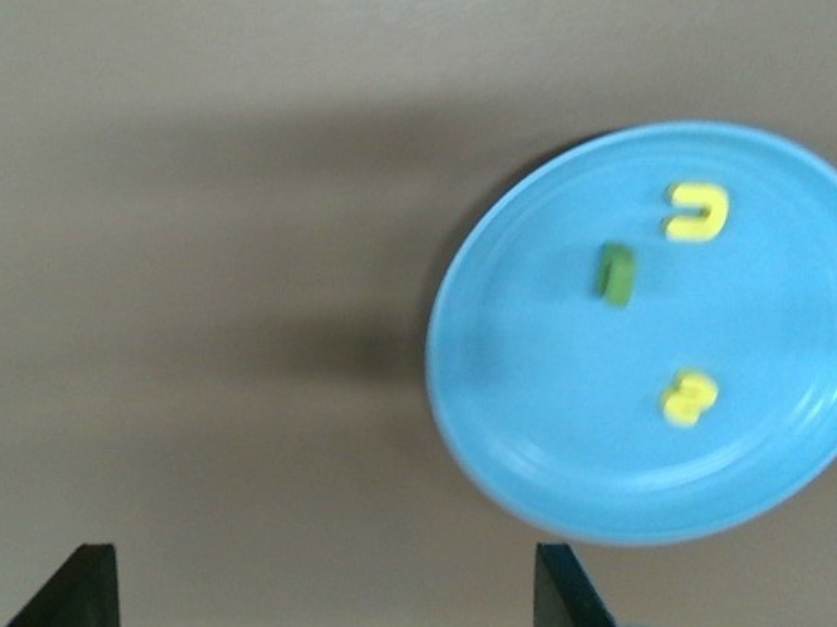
The blue plate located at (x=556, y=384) is on the left or the right of the end effector? Answer: Right
With 20 centimeters more along my pointing direction, would I still be short of the blue plate? Answer: No
